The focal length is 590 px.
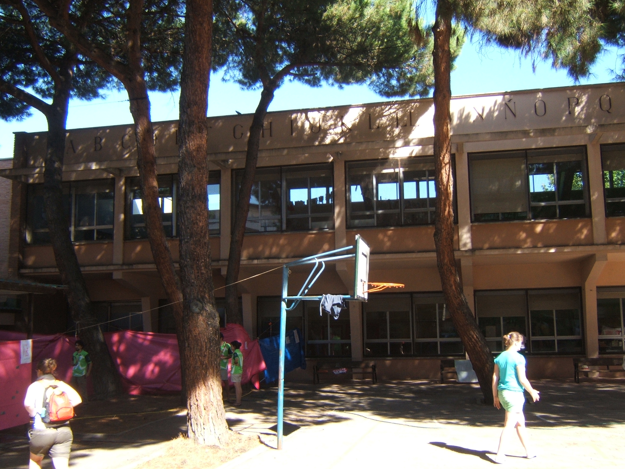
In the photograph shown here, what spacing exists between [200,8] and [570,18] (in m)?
7.44

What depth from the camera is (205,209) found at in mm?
9354

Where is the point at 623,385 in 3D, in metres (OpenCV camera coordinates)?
(7.91, 3.85, 14.61)

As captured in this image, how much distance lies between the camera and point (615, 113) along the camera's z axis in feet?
51.1

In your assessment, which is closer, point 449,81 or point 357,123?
point 449,81

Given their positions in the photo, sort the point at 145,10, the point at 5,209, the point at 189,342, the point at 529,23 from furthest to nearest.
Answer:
the point at 5,209, the point at 145,10, the point at 529,23, the point at 189,342

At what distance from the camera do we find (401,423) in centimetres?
1016

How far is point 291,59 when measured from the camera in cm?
1714

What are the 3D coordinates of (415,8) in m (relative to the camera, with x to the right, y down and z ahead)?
(2.48, -5.44, 14.29)

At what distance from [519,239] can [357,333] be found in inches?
209

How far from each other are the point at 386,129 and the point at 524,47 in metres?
4.90

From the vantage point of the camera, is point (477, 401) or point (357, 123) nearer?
point (477, 401)

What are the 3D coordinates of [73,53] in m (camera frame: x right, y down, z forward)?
(-6.25, -4.74, 15.96)

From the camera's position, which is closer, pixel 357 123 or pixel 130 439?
pixel 130 439

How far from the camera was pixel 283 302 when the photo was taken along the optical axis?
864 cm

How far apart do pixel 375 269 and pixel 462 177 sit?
363 cm

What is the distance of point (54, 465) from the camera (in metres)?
5.98

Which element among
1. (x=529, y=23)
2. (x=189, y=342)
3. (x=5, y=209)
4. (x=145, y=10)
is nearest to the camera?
(x=189, y=342)

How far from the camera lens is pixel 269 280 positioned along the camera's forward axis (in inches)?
710

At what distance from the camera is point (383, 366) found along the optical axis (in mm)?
17251

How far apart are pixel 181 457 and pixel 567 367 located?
40.2 feet

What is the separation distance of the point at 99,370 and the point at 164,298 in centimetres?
551

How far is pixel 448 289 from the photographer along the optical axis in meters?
12.0
